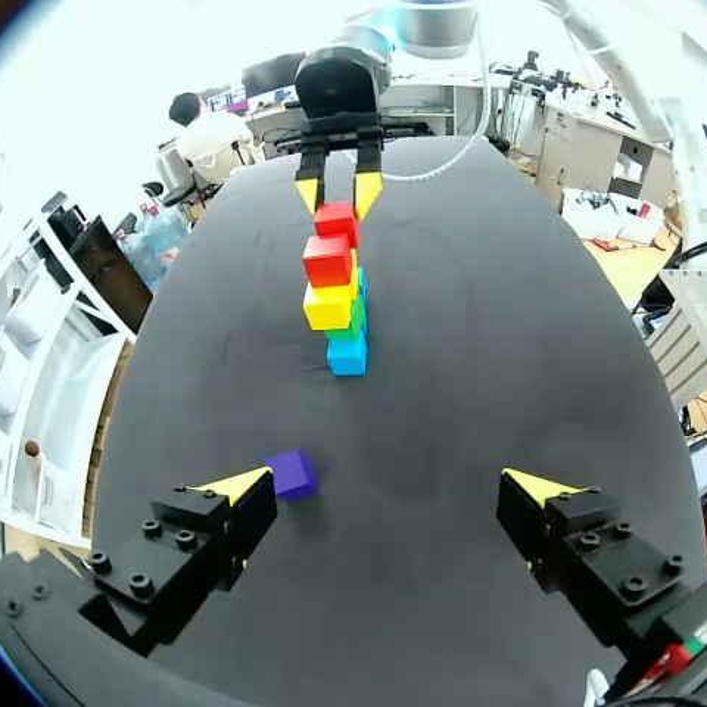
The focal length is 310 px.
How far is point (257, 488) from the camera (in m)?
0.089
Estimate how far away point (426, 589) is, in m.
0.183
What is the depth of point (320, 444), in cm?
25.6
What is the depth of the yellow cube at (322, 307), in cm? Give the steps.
True span ≈ 3.6 cm
Opposite edges: (304, 308), (351, 306)
Apparent span = √((351 − 304)² + (308 − 306)²) = 47 px
Distance from the camera = focal length × true span ÷ apparent span = 310 × 3.6 ÷ 47 = 23.7 cm
